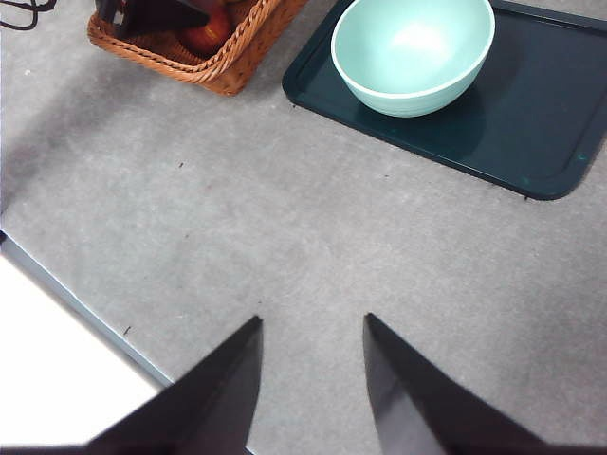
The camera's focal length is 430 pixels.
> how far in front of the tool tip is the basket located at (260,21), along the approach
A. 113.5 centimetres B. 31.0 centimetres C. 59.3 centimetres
B.
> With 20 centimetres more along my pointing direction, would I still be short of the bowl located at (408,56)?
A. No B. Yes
B.
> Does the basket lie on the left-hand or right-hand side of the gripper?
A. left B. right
A.
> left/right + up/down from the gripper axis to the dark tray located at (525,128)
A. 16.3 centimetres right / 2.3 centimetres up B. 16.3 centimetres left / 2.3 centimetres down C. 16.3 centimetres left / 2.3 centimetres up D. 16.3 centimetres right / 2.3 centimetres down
A.
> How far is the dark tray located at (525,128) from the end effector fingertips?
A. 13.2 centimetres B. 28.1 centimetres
B.
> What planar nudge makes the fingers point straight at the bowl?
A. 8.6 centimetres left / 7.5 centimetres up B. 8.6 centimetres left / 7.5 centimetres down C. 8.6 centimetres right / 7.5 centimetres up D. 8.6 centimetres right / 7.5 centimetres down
C.
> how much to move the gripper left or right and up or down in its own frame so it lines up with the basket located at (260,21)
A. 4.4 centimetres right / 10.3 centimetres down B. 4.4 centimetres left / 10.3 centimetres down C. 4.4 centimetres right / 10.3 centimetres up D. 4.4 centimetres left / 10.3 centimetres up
D.
